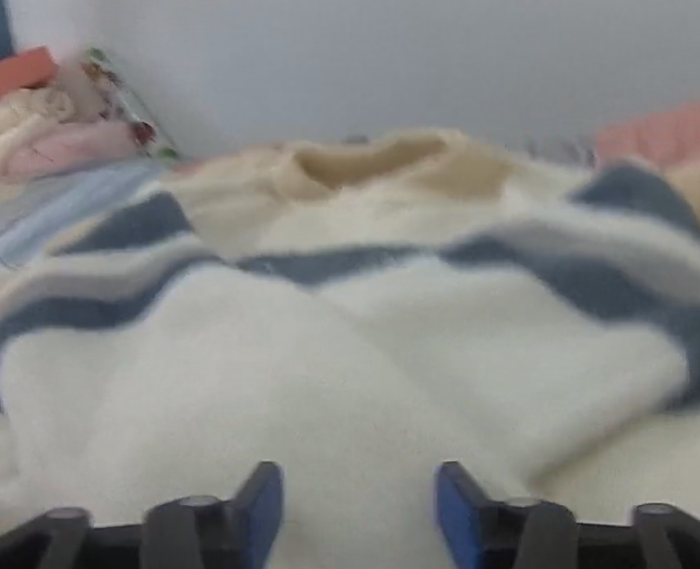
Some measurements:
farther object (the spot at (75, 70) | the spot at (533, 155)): The spot at (75, 70)
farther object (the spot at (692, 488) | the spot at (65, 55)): The spot at (65, 55)
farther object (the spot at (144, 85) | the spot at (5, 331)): The spot at (144, 85)
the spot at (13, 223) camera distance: 671 mm
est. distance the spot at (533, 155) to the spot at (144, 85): 1485 mm
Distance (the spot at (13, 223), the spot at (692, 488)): 746 mm
